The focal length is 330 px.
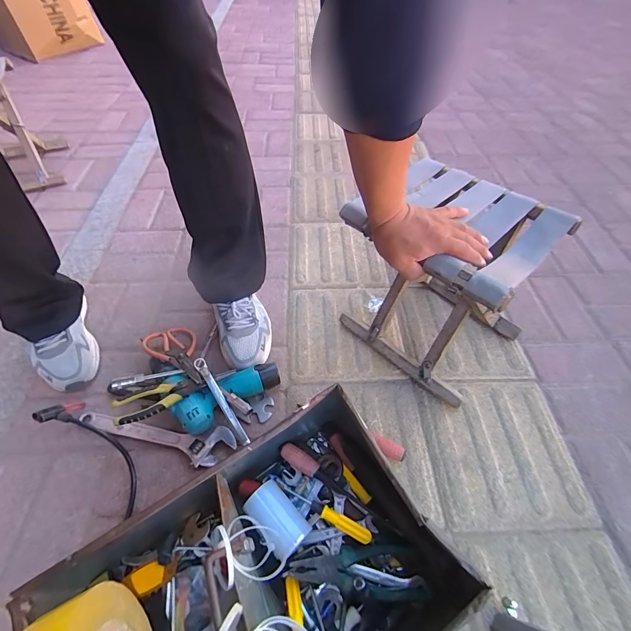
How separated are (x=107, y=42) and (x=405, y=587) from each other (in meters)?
2.574

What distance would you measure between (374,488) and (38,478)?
54.5 centimetres

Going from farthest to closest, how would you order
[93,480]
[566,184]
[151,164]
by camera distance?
[151,164] > [566,184] > [93,480]

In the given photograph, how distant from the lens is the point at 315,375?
0.651 meters

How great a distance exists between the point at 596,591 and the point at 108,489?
0.722m

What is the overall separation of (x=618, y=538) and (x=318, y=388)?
1.613ft

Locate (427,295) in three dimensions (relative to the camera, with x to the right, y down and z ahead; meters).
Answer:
(0.266, -0.046, 0.776)

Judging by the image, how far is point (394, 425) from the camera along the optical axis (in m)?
0.584

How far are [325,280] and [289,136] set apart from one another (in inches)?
30.71

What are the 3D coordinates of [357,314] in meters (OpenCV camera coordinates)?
(0.096, -0.002, 0.742)

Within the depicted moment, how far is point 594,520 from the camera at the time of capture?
0.487m

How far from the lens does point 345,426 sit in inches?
21.75

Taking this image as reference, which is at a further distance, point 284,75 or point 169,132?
point 284,75

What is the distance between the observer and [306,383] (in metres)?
0.640

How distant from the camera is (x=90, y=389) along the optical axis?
24.94 inches

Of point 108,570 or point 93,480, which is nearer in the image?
point 108,570

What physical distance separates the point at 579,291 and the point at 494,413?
399 mm

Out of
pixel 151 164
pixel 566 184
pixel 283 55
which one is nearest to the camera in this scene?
pixel 566 184

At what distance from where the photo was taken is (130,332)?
0.715 m

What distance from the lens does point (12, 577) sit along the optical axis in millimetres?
465

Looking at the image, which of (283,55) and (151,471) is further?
(283,55)

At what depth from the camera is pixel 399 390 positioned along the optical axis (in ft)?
2.062

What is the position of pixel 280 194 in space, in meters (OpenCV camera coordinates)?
(-0.109, -0.380, 1.030)
